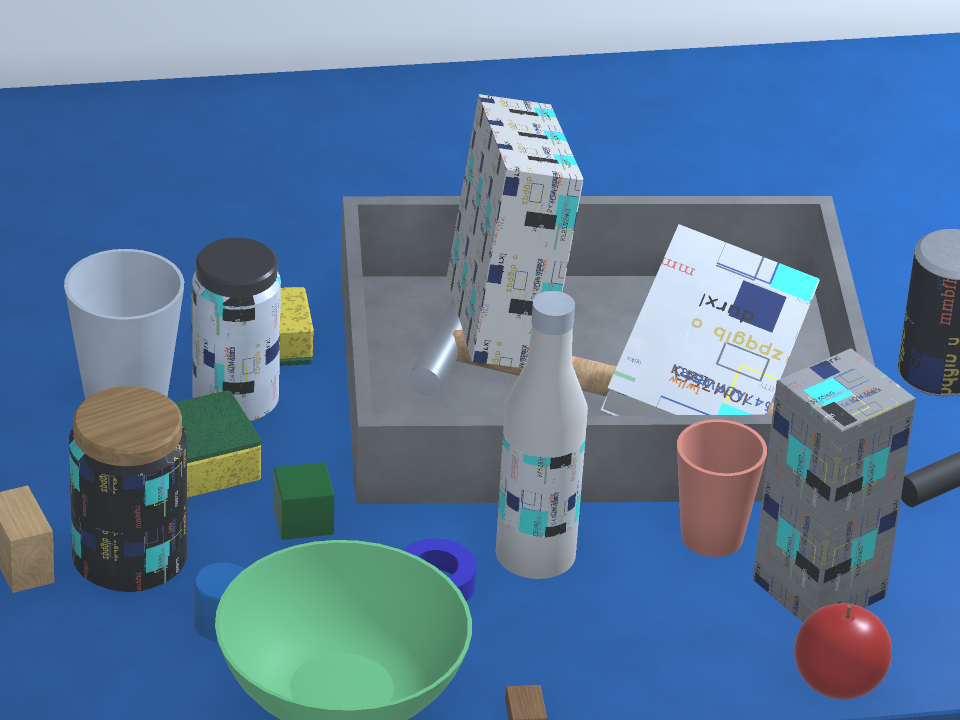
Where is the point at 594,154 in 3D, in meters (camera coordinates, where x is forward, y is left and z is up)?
(3.134, -0.099, 0.178)

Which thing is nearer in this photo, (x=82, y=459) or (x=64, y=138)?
(x=82, y=459)

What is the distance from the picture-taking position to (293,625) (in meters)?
2.603

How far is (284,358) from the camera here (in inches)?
113.00

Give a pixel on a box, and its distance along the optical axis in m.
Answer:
[511, 225], 2.711 m

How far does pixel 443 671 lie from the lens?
2.553 meters

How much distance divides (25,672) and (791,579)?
558 millimetres

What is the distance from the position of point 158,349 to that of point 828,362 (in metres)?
0.523

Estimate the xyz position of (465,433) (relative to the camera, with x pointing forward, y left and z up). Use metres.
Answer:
(2.708, 0.011, -0.055)

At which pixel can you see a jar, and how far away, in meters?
[237, 323], 2.748 meters

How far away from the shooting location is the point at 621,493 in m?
2.754

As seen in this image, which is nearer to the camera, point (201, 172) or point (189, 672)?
point (189, 672)

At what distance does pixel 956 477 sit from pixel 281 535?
0.518 meters

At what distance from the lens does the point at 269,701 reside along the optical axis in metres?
2.484

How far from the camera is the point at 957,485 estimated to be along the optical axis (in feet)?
9.113

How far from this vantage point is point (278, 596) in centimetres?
259.9

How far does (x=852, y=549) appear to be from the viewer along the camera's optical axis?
2.623 metres

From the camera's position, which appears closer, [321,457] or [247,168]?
[321,457]

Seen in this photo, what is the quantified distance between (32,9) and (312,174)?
286 millimetres
